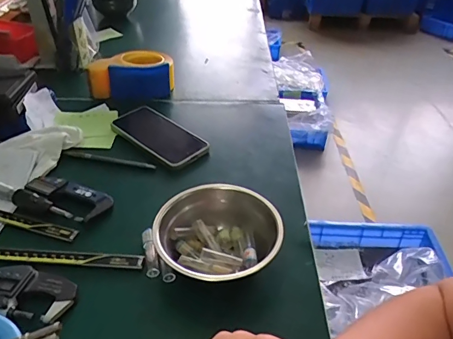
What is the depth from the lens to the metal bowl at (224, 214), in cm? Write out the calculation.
Opposite edges: (151, 232), (284, 232)
Physical size across the line of sight ≈ 13.8 cm
Apparent size = 284 - 151 = 133 px
Focal length ≈ 410 px
Distance from the camera = focal length * physical size / apparent size = 410 * 13.8 / 133 = 42.5 cm
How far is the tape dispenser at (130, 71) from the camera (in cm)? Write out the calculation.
Opposite edges: (87, 75), (174, 74)
Physical size across the line of sight ≈ 15.4 cm
Apparent size = sqrt((174 - 87)^2 + (75 - 74)^2) = 87 px
Distance from the camera = focal length * physical size / apparent size = 410 * 15.4 / 87 = 72.6 cm
